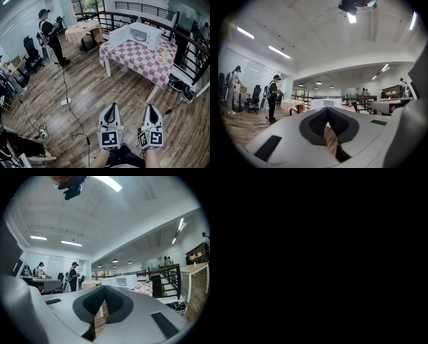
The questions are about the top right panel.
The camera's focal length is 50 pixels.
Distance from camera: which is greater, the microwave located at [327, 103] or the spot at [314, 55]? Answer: The spot at [314, 55]
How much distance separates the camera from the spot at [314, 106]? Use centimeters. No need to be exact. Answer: ~90 cm
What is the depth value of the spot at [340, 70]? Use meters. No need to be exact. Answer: ~1.95 m
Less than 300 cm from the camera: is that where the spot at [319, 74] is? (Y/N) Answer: Y
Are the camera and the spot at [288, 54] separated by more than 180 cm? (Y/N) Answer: Y
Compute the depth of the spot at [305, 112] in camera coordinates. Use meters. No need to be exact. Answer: ~0.07 m
